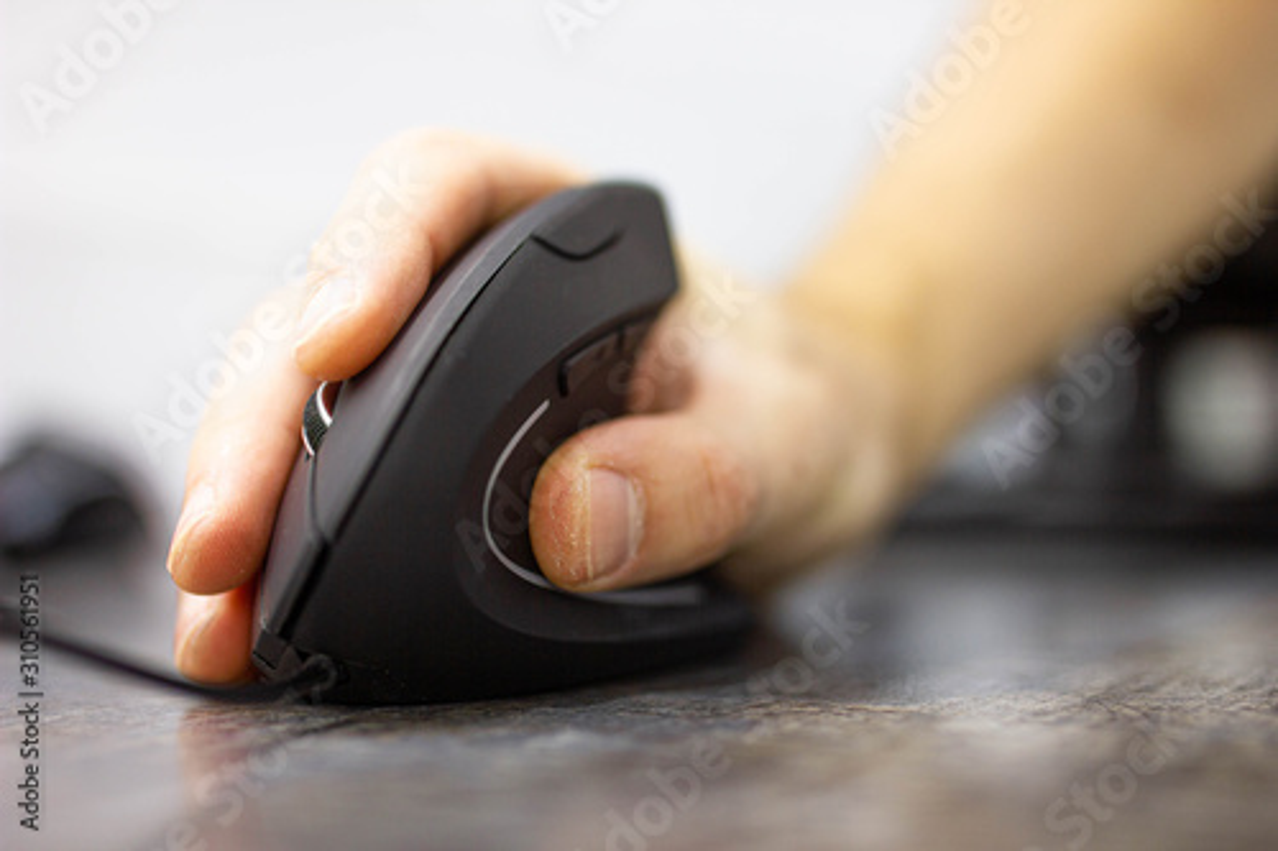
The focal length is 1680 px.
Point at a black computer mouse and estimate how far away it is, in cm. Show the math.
Pixel: (469, 476)
Opposite edges: (382, 701), (607, 185)
Span in the image = sqrt((607 - 382)^2 + (701 - 185)^2) = 563 px
Physical span: about 8.2 cm
Distance = focal length * physical span / span in the image = 1680 * 8.2 / 563 = 24.5 cm
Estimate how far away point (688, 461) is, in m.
0.28
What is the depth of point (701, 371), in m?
0.31
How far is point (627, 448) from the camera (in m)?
0.27
